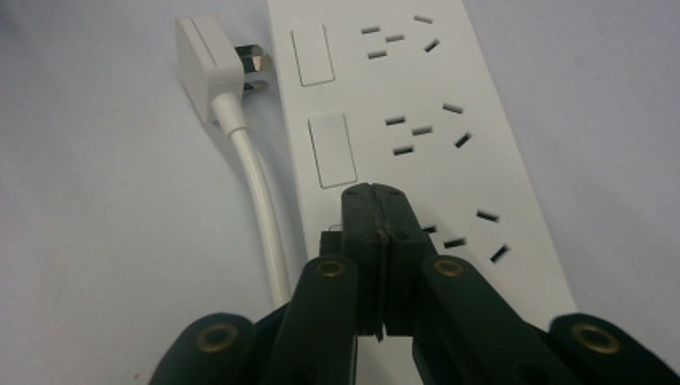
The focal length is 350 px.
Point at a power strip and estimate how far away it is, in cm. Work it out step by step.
Pixel: (398, 122)
Opposite edges: (300, 203), (509, 127)
Apparent size = sqrt((509 - 300)^2 + (203 - 127)^2) = 222 px
Physical size ≈ 8.5 cm
Depth = focal length * physical size / apparent size = 350 * 8.5 / 222 = 13.4 cm
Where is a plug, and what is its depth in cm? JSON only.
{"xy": [215, 63], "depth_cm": 13.4}
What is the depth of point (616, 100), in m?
0.159
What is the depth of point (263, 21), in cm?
17.9
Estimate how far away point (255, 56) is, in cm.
15.5
